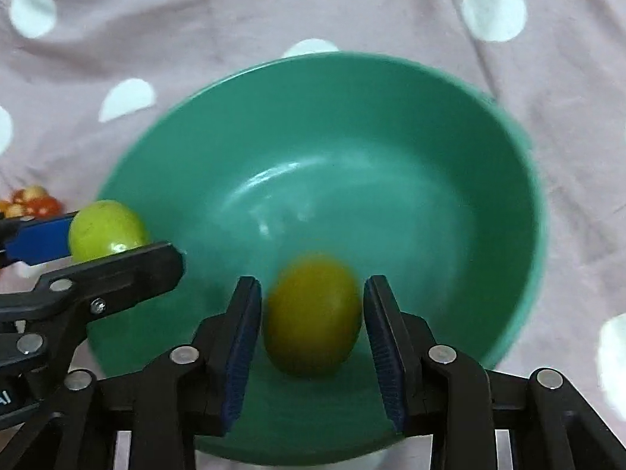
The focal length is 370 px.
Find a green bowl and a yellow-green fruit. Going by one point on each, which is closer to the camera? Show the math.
Green bowl: at (386, 166), depth ≈ 23.3 cm
Yellow-green fruit: at (314, 305), depth ≈ 10.5 cm
Depths: 10.5 < 23.3
Closer to the camera: yellow-green fruit
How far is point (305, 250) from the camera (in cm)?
21.7
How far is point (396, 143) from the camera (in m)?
0.225
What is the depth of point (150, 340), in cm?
14.6
